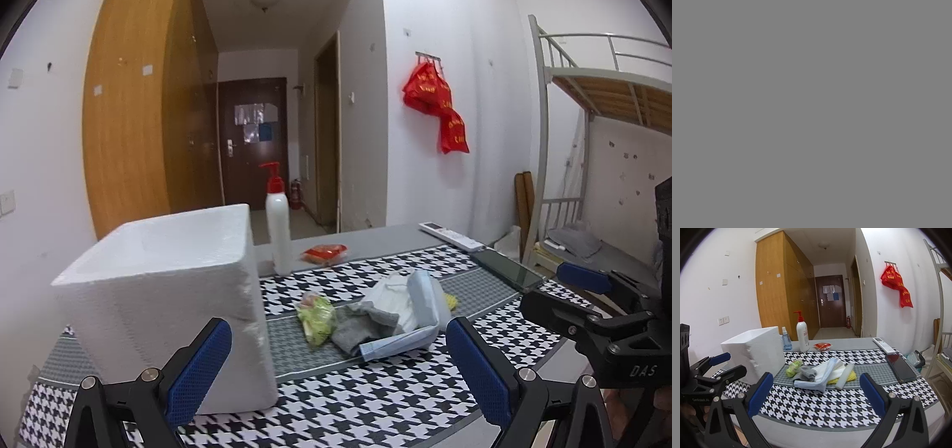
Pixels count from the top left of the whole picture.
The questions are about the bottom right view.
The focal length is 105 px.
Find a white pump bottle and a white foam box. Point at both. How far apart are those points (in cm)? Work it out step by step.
White pump bottle: at (802, 338), depth ≈ 48.5 cm
White foam box: at (755, 354), depth ≈ 25.2 cm
Offset across the image ≈ 12.0 cm
Depth offset = 48.5 - 25.2 = 23.3 cm
Distance = √(offset across the image² + depth offset²) = √(12.0² + 23.3²) = 26.2 cm
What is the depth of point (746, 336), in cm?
39.0
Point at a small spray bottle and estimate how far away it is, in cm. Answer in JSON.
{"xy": [786, 340], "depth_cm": 54.4}
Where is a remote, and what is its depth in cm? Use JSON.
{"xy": [883, 344], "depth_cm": 43.3}
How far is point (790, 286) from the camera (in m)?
1.52
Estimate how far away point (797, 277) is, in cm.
182.1
